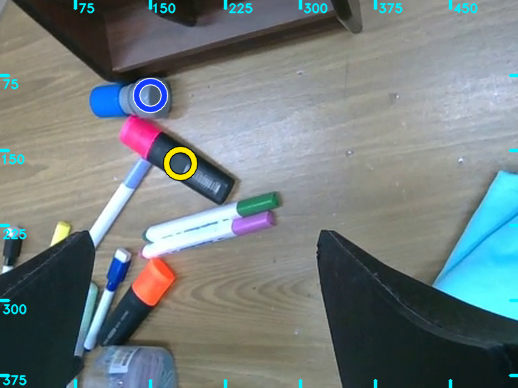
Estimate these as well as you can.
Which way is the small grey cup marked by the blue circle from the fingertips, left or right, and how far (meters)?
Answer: 0.048 m to the left
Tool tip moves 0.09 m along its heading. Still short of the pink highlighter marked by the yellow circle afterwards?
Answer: Yes
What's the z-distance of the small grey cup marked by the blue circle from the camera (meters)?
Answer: 0.350 m
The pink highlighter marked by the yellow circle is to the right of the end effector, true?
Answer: No
